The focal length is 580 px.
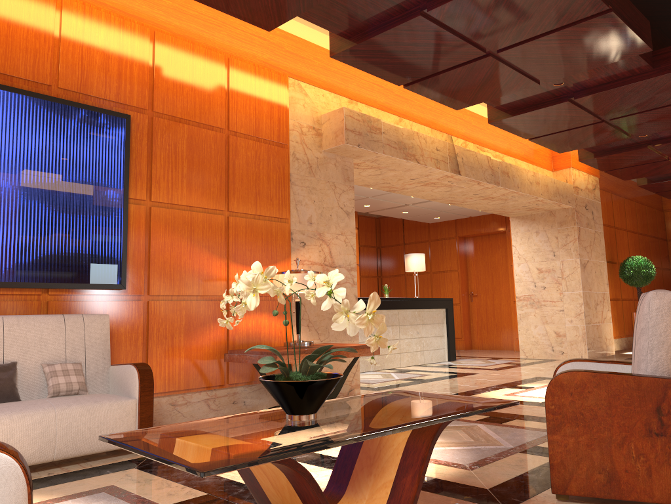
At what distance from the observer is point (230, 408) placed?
17.5ft

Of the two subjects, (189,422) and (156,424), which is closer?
(189,422)

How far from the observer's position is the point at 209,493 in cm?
296

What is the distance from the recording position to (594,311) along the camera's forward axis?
10751 millimetres

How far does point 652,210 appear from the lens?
49.9 ft

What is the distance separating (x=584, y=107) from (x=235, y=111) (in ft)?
14.0

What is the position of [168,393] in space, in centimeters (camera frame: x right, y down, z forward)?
(-141, 138, 488)

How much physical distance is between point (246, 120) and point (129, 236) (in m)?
1.74

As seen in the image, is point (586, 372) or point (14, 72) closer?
point (586, 372)

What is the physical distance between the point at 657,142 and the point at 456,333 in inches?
260

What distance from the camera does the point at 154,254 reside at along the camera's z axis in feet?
16.1

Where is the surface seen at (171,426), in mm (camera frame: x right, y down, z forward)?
(-605, 729, 2140)

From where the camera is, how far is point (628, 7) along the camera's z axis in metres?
5.08

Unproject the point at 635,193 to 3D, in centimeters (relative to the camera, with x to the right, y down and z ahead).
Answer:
(747, -88, 1444)

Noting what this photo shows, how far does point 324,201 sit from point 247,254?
1.28 meters

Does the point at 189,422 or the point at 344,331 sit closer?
the point at 189,422

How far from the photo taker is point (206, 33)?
18.5ft

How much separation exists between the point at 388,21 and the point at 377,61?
62 centimetres

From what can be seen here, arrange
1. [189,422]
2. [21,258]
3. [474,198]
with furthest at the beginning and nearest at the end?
[474,198] > [21,258] > [189,422]

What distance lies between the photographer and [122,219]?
4.70 m

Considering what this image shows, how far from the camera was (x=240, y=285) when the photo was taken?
219 centimetres

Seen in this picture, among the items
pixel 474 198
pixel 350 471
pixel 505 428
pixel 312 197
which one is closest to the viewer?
pixel 350 471

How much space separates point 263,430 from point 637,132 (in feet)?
25.5
